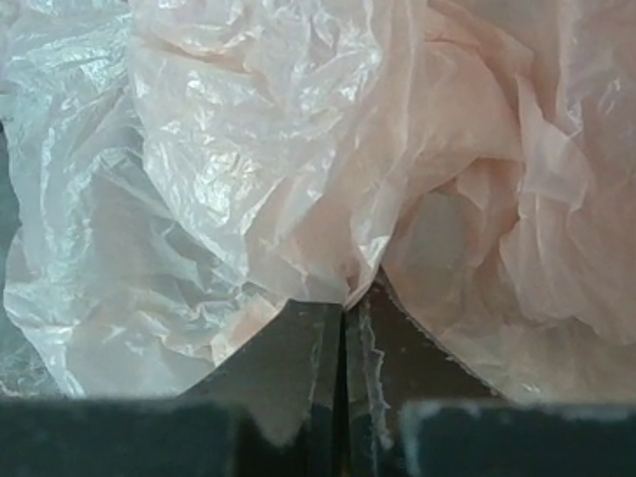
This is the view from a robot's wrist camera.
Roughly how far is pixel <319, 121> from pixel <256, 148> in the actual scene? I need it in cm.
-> 1.3 centimeters.
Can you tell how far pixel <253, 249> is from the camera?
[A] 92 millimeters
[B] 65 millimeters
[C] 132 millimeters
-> [C]
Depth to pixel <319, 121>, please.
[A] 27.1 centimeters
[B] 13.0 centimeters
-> [B]
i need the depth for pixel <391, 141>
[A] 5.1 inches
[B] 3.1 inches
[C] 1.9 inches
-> [A]
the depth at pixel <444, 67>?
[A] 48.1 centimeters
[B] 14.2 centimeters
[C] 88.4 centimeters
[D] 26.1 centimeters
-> [B]
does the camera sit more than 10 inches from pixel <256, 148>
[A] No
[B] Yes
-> [A]
